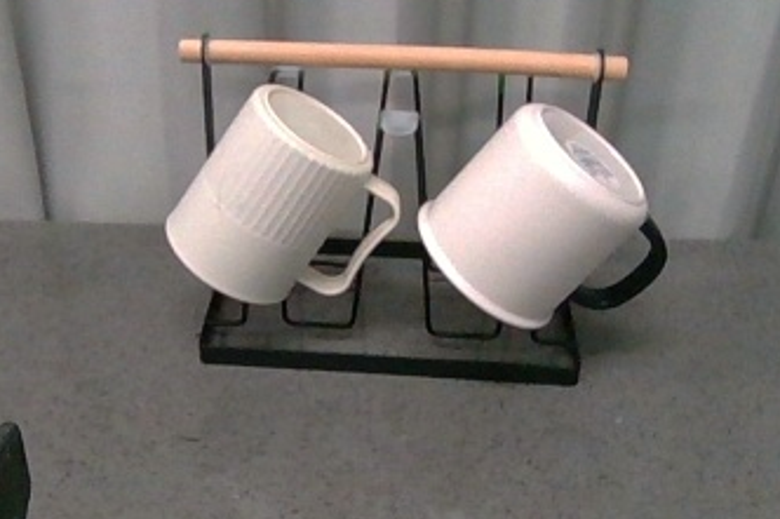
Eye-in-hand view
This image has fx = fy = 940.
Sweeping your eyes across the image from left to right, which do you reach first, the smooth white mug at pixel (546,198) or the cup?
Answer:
the cup
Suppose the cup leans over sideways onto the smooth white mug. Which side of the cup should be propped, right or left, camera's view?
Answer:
right
